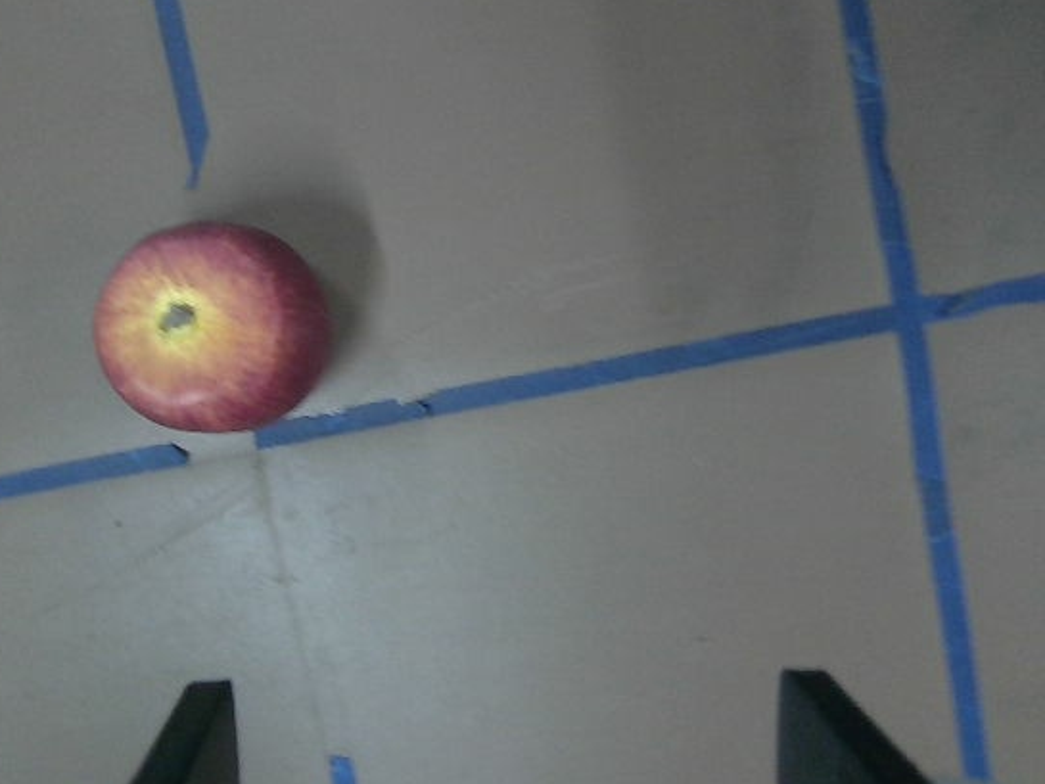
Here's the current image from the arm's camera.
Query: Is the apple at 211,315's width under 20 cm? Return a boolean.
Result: True
